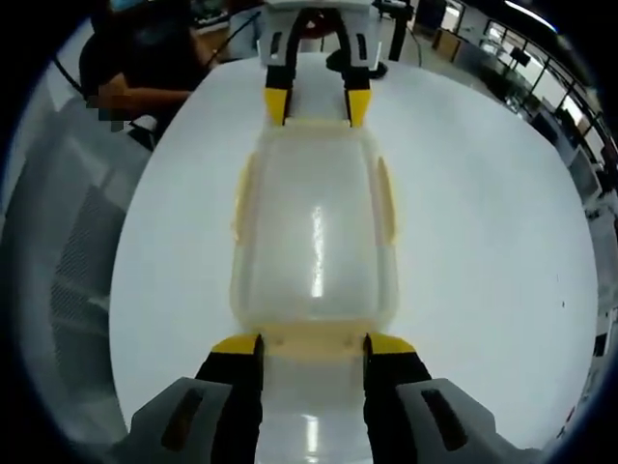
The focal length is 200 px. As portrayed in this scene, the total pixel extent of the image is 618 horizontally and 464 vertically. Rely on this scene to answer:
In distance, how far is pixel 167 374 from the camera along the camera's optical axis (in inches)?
4.15

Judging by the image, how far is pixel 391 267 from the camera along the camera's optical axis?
0.137m

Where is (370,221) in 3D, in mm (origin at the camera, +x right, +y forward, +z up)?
(44, 151, 12)

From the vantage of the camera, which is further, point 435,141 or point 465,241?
point 435,141

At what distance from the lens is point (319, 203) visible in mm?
156

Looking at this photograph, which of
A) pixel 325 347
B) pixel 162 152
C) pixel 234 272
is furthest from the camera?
pixel 162 152

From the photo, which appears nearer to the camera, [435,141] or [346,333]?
[346,333]

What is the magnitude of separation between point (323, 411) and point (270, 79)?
26.7cm

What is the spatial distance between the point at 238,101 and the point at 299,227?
0.206 metres

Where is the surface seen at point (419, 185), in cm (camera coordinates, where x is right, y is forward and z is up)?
(9.7, 16.3, 4.8)

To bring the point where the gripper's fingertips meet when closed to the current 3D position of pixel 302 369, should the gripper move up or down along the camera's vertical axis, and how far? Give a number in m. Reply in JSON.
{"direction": "down", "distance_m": 0.031}

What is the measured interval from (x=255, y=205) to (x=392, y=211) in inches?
4.27

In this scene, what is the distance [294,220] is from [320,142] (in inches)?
3.37

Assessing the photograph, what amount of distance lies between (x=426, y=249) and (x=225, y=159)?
194 millimetres

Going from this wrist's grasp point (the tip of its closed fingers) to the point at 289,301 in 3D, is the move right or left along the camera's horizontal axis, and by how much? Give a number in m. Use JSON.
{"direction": "left", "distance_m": 0.027}

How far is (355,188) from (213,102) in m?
0.236

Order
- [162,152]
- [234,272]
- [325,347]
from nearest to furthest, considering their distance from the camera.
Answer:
[325,347] → [234,272] → [162,152]

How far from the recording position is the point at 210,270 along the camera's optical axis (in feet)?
0.449

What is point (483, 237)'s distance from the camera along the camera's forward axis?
0.476 ft

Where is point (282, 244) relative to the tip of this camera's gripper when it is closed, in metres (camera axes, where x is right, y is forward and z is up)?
(-0.033, 0.016, 0.051)

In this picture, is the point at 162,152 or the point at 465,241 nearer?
the point at 465,241

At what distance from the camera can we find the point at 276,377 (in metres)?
0.111

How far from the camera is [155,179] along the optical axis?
0.170 m

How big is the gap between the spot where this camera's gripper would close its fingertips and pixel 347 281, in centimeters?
2.9

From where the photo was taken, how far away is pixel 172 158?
18.0 centimetres

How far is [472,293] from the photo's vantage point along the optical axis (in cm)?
12.8

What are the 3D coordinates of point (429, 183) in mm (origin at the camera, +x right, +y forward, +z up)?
(109, 164, 51)
